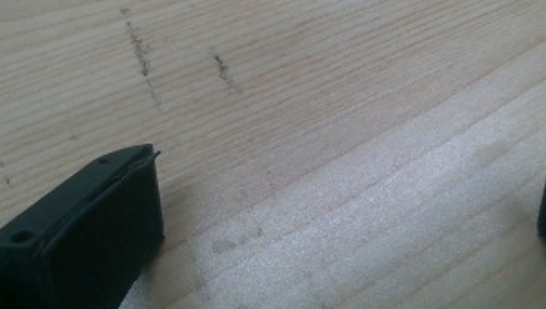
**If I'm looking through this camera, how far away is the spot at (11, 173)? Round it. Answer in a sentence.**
That's 11 centimeters.

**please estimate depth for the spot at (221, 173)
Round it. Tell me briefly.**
Estimated at 11 centimeters.

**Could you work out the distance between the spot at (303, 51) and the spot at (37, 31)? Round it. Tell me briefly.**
approx 9 centimeters

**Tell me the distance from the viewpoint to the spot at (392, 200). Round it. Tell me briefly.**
Approximately 10 centimeters.

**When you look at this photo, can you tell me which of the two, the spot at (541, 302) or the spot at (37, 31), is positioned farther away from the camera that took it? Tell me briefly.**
The spot at (37, 31), I'd say.

